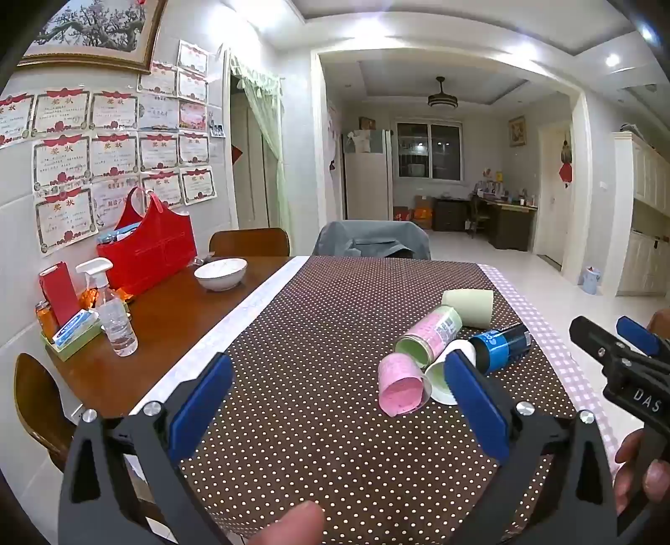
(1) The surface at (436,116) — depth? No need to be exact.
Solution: The depth is 416 cm.
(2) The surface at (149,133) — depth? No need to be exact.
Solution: The depth is 81 cm.
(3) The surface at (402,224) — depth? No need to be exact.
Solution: The depth is 112 cm.
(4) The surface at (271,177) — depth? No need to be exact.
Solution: The depth is 237 cm.
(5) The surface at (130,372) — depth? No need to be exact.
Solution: The depth is 36 cm.
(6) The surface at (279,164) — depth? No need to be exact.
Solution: The depth is 223 cm.
